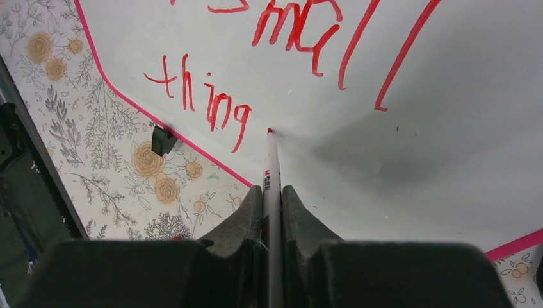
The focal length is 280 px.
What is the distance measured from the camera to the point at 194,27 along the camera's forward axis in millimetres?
171

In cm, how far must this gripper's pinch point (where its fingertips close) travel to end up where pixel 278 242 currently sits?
4.8

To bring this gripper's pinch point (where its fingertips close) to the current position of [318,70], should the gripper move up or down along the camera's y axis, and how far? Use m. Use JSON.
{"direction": "up", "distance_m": 0.062}

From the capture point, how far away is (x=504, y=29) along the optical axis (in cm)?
9.3

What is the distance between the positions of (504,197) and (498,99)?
0.168ft

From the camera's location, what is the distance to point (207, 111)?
21.9 centimetres

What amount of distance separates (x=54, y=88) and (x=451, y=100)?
1.367 feet

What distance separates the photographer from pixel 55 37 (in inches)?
13.46

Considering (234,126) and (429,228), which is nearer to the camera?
(429,228)

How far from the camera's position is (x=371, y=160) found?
158 millimetres

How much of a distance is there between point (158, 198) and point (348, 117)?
234mm

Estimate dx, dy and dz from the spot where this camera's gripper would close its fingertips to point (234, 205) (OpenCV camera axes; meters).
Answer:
(-0.040, 0.031, 0.132)

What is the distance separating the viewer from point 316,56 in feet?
0.451

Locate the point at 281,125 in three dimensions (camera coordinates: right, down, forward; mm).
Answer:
(5, -21, 181)

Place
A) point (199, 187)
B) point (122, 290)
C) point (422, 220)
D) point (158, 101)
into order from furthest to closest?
1. point (199, 187)
2. point (158, 101)
3. point (422, 220)
4. point (122, 290)

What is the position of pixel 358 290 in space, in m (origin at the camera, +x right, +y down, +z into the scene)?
(0.009, 0.014, 0.030)

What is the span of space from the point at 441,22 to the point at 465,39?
0.035 feet

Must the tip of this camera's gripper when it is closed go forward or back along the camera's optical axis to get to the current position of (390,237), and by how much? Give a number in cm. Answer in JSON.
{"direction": "forward", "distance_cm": 4.0}

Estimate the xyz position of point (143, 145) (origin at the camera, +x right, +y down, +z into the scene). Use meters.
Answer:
(-0.145, -0.013, 0.308)

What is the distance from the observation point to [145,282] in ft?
0.099

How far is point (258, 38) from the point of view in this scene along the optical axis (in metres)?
0.151

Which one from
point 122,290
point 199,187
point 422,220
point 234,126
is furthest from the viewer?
point 199,187

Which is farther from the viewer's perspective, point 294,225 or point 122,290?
point 294,225

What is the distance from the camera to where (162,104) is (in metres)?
0.251

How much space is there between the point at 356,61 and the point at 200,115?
0.460 feet

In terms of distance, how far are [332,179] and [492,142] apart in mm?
90

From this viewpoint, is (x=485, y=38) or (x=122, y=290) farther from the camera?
(x=485, y=38)
